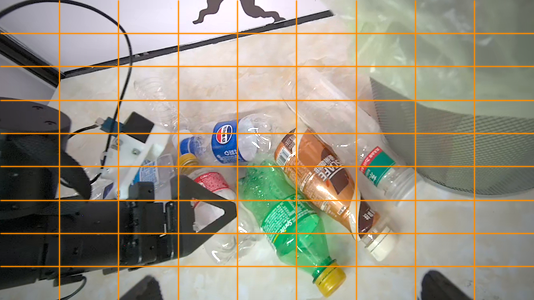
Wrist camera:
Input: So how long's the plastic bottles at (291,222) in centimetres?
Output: 16.6 centimeters
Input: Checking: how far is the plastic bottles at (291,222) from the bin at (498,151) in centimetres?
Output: 19.0 centimeters
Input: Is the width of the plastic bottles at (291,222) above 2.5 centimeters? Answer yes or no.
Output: yes
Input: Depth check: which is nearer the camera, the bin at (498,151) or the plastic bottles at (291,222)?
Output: the bin
